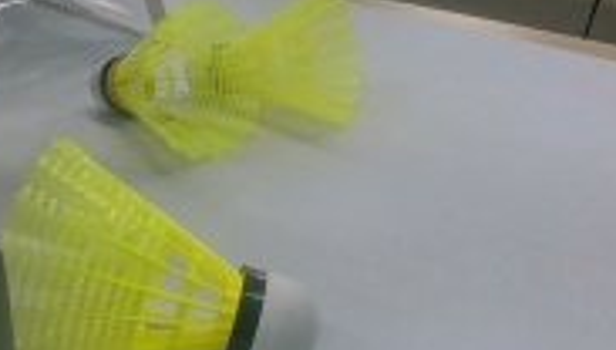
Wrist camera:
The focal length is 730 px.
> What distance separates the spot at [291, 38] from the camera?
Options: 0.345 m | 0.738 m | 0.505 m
0.345 m
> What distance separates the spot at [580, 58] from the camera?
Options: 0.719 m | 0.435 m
0.435 m
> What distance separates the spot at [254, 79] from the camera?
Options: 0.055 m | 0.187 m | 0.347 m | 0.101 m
0.347 m
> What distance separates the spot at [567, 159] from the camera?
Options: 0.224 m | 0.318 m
0.318 m
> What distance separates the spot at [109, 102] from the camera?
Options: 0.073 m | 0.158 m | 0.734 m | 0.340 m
0.340 m
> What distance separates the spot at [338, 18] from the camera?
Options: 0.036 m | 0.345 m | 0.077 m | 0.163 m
0.345 m
